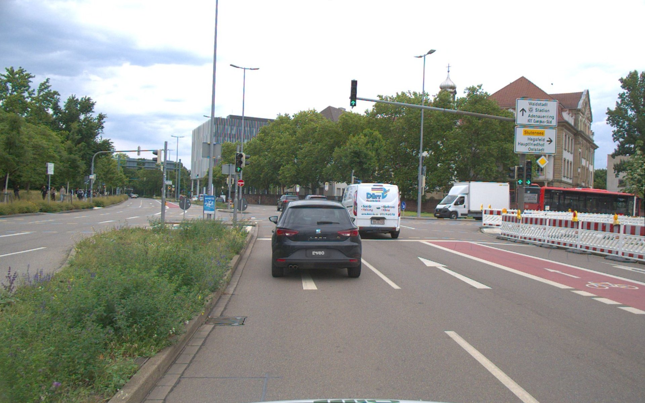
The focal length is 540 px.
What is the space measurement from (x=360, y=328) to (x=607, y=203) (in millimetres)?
46550

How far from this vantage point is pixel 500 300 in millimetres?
8553

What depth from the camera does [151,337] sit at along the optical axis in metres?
5.14

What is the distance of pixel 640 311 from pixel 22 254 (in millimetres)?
12868

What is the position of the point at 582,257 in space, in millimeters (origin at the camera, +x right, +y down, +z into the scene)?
(7620, 1684, 16240)

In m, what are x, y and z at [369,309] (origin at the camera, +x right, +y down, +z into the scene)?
(0.60, 1.53, 7.80)

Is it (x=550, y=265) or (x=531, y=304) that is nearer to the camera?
(x=531, y=304)

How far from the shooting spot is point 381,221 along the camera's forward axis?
1943 centimetres

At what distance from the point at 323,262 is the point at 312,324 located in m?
2.52

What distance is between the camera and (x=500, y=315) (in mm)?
7468

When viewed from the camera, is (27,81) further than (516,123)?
Yes

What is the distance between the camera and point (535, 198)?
40.6 metres

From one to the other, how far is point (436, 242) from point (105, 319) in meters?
15.8

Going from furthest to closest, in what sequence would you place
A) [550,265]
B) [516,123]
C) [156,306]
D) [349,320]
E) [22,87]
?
[22,87] > [516,123] > [550,265] > [349,320] > [156,306]

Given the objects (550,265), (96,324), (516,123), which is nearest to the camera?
(96,324)

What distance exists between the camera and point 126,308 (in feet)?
16.9

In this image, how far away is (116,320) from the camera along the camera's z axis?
16.1ft

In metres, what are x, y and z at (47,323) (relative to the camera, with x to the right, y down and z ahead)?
(-2.71, 1.15, 5.25)

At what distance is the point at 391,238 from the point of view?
832 inches

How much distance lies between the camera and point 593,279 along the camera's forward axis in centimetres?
1091

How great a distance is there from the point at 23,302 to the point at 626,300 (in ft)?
28.4

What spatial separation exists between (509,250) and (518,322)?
11016 millimetres
